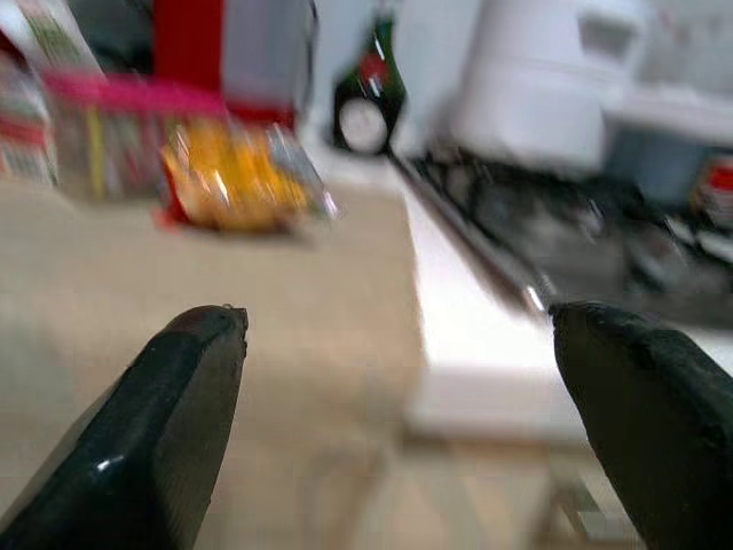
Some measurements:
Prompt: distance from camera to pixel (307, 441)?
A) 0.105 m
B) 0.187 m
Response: B

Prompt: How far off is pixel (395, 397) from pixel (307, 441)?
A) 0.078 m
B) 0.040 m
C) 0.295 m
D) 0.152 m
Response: B

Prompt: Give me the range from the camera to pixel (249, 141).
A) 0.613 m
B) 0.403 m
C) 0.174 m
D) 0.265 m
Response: D

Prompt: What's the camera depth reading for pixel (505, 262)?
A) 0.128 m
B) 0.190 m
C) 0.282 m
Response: C

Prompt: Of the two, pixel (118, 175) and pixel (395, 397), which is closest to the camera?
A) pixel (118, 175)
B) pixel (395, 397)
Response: B

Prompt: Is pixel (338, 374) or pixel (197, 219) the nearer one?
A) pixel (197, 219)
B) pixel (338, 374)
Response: B

